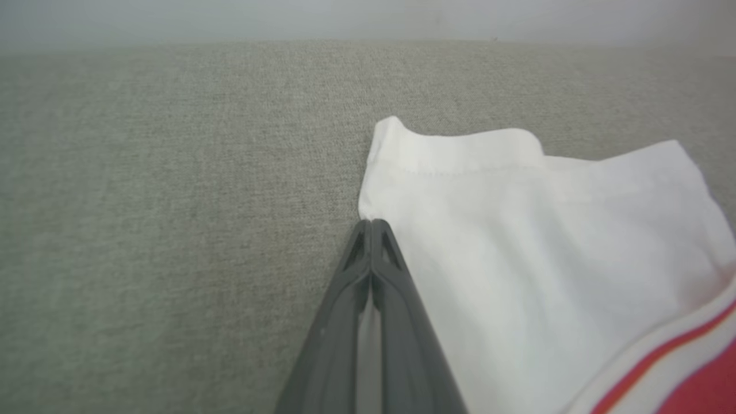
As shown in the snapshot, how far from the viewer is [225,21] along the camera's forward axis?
24.8 cm

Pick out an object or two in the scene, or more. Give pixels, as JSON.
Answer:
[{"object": "white sleeve", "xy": [517, 230]}]
